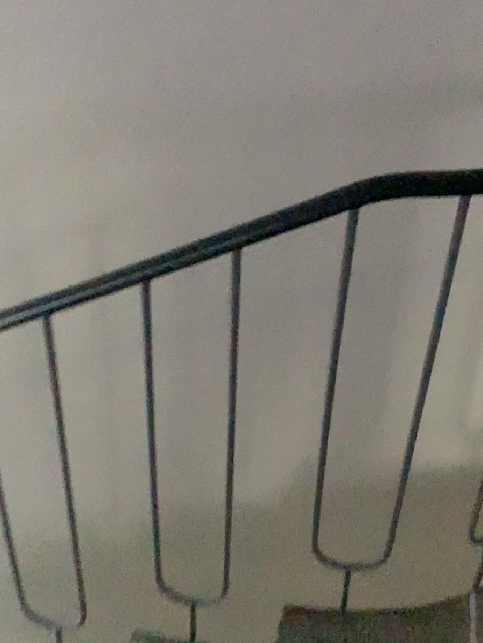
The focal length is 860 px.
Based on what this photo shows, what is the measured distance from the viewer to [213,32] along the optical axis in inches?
57.2

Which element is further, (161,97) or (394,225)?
(394,225)

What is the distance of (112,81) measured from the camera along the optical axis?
1.51 metres

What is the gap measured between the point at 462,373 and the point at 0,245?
3.32 ft

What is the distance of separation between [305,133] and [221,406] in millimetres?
690

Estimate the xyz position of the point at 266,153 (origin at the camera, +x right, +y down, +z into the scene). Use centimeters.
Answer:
(5, -31, 158)

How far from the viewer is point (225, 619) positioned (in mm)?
2445

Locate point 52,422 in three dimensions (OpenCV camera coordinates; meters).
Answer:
(-0.38, 0.21, 1.77)

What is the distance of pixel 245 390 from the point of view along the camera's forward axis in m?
1.93

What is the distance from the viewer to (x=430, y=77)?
1482 mm

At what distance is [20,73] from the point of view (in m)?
1.51

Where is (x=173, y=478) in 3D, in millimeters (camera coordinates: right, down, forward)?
(-166, 386, 2110)

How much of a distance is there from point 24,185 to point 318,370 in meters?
0.72

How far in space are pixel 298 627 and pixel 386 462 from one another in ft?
1.79

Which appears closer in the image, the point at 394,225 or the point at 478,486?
the point at 478,486

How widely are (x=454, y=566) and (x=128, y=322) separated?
1.11 meters

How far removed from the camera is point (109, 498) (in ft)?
7.11

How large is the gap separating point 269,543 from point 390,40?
1.34 meters

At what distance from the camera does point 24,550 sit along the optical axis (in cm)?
231

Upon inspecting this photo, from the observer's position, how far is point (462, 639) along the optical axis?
157 centimetres
